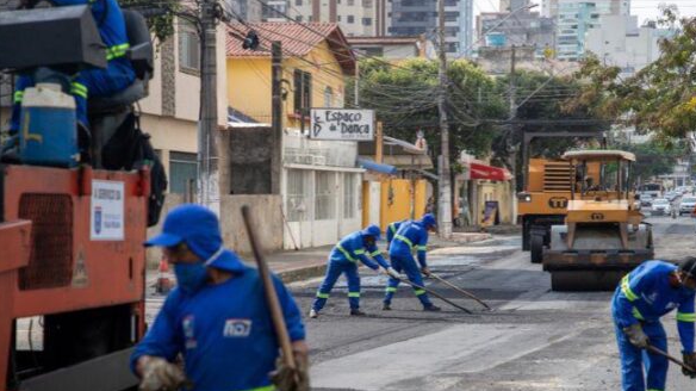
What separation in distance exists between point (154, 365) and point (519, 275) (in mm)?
23205

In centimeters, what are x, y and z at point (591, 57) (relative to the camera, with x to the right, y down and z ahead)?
(740, -418, 3941)

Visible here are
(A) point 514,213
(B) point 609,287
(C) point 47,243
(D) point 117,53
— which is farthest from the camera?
(A) point 514,213

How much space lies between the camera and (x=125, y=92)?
24.5ft

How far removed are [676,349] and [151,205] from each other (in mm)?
8564

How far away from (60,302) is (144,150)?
1551mm

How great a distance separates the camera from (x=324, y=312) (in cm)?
1973

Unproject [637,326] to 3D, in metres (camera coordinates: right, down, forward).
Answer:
(2.17, 0.98, 9.67)

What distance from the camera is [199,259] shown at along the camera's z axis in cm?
509

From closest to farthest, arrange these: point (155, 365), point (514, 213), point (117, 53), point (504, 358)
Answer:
point (155, 365) < point (117, 53) < point (504, 358) < point (514, 213)

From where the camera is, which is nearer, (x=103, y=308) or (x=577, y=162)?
(x=103, y=308)

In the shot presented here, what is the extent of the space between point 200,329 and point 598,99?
4259 cm

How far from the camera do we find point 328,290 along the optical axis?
62.6 feet

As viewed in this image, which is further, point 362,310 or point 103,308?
point 362,310

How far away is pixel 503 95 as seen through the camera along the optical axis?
69988 millimetres

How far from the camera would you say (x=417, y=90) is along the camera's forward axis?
6251cm

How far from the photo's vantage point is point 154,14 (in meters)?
22.3

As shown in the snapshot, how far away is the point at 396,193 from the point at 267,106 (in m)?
12.6

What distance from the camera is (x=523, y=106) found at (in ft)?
237

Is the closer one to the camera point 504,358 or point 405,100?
point 504,358

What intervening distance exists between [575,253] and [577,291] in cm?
80

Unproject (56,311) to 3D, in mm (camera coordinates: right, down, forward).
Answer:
(-1394, 557, 6277)

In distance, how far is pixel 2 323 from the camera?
549 cm
